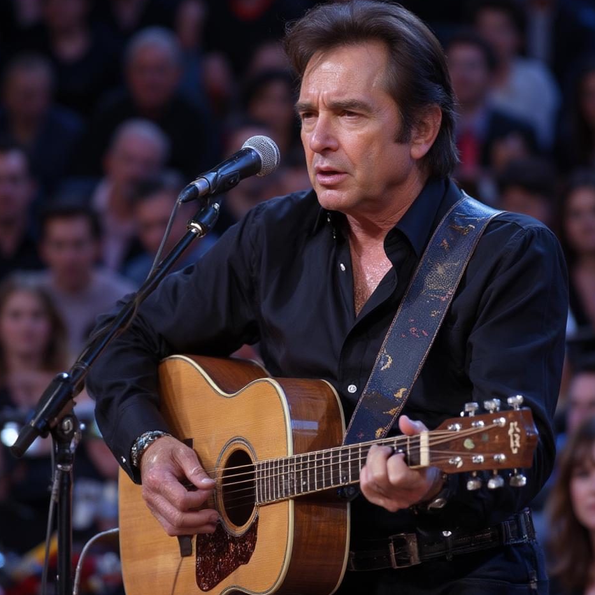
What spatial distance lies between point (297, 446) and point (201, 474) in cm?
56

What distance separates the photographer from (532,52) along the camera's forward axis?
741 inches

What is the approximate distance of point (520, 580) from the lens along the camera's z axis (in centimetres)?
552

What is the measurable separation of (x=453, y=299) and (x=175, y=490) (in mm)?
953

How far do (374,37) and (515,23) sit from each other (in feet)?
38.1

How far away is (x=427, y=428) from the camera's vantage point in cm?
545

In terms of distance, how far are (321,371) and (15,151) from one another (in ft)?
33.4

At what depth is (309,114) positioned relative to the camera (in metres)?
6.28

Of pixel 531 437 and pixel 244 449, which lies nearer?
pixel 531 437

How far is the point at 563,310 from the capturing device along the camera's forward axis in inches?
217

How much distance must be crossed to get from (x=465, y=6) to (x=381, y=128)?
1310 cm

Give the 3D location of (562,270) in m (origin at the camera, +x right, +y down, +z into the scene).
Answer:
(0.67, -0.07, 5.68)

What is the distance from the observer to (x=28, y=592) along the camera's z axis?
1044 cm

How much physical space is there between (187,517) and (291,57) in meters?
1.44

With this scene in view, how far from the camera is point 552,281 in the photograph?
18.1 ft

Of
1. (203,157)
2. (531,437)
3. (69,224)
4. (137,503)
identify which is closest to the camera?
(531,437)

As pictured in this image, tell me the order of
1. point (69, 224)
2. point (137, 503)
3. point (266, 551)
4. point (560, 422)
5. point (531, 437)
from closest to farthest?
1. point (531, 437)
2. point (266, 551)
3. point (137, 503)
4. point (560, 422)
5. point (69, 224)

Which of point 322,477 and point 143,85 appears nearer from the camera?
point 322,477

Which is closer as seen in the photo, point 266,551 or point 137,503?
point 266,551

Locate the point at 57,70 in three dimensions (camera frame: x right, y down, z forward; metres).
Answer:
(-2.03, -1.92, 19.12)

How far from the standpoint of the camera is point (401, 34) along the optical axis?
6066mm

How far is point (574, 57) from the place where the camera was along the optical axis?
61.8 feet

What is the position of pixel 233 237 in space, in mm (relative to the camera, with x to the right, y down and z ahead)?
(-194, -181, 6859)
